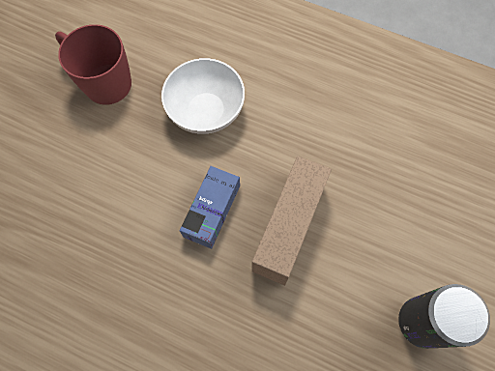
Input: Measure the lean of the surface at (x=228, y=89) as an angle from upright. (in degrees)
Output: Approximately 44 degrees.
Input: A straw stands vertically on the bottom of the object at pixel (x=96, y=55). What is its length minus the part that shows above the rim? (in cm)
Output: Approximately 9 centimeters.
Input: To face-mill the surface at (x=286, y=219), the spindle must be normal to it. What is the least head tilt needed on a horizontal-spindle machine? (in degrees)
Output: Approximately 90 degrees.
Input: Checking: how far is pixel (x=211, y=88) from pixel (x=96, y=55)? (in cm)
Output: Approximately 19 centimeters.
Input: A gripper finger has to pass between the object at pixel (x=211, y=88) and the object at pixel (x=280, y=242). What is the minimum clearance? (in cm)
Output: Approximately 11 centimeters.
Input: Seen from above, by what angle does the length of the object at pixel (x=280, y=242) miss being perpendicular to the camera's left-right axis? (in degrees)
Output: Approximately 25 degrees.
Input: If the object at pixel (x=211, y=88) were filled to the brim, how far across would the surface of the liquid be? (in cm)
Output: Approximately 12 centimeters.
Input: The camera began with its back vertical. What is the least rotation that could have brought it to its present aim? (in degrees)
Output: Approximately 70 degrees.
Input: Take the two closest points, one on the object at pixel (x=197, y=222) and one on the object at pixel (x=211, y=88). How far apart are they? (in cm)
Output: Approximately 5 centimeters.
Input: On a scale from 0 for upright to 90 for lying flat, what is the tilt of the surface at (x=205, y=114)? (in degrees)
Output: Approximately 90 degrees.
